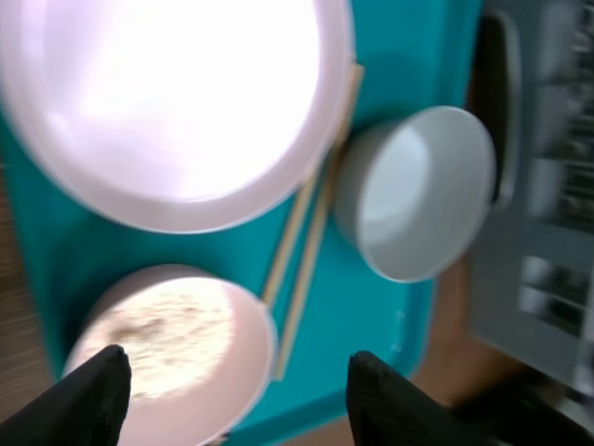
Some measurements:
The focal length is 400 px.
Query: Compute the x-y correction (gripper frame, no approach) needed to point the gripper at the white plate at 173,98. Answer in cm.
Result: 3.6 cm left, 3.7 cm up.
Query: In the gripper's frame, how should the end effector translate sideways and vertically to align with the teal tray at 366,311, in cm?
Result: 10.9 cm right, 14.7 cm down.
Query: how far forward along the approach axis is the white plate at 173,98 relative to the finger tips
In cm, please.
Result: Around 15.8 cm.
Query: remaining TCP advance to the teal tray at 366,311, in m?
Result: Around 0.207 m.
